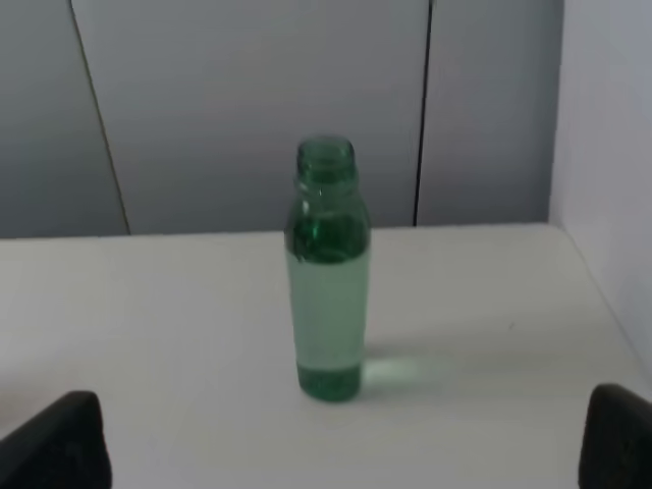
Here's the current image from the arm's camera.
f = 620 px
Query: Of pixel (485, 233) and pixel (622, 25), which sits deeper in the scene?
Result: Pixel (485, 233)
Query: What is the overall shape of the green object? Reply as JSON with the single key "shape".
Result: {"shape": "cylindrical"}
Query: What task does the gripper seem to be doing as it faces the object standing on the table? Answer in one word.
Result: Grasping
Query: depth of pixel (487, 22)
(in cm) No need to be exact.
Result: Approx. 71 cm
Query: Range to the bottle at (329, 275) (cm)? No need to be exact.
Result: Approx. 46 cm
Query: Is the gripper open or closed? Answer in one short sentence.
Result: The gripper is open.
